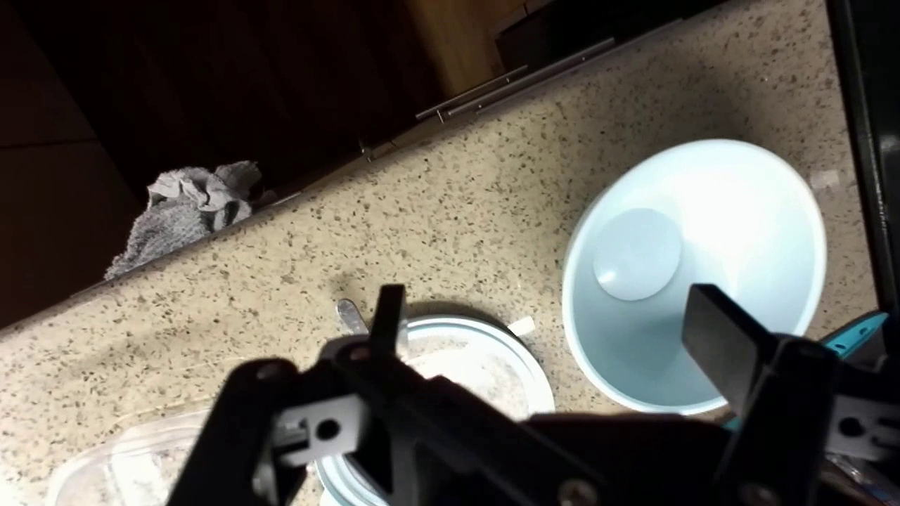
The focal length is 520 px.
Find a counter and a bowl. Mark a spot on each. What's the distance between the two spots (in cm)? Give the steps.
Counter: pixel (457, 232), depth: about 37.7 cm
Bowl: pixel (633, 344), depth: about 39.2 cm
Gap in the image plane: about 15.9 cm
Depth gap = 39.2 - 37.7 = 1.5 cm
Straight-line distance = sqrt(gap in the image plane^2 + depth gap^2) = sqrt(15.9^2 + 1.5^2) = 16.0 cm
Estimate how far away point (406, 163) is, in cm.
35.8
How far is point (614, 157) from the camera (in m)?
0.385
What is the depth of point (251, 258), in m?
0.354
